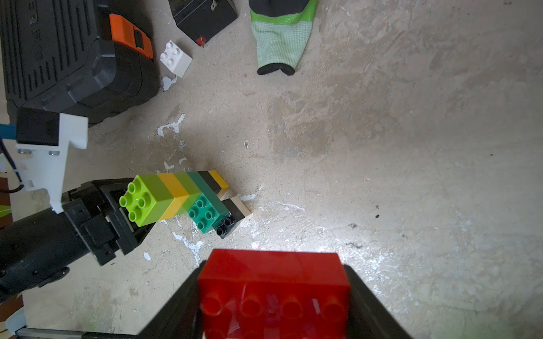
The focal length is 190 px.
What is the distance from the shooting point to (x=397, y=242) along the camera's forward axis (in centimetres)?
20.5

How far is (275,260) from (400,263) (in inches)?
7.40

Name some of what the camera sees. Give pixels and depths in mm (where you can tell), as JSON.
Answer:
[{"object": "red brick", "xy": [273, 287]}, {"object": "loose white brick", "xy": [176, 59], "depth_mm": 277}]

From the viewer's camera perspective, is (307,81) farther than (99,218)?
Yes

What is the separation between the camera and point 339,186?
22.3cm

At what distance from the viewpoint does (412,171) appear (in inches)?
7.84

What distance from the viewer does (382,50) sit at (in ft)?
0.676

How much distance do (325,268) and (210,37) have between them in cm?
31.0

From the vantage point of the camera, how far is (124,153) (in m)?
0.341

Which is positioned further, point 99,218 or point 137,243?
point 137,243

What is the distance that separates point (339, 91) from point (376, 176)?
99mm

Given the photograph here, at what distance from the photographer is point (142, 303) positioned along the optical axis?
333mm

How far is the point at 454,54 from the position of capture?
0.186 m

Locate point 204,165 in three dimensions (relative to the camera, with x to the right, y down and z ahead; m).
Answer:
(-0.098, -0.004, 0.285)

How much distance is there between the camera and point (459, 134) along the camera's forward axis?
186mm

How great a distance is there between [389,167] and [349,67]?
0.375 feet

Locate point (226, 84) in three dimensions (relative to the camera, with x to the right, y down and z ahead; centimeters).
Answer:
(-6.2, -11.1, 27.1)
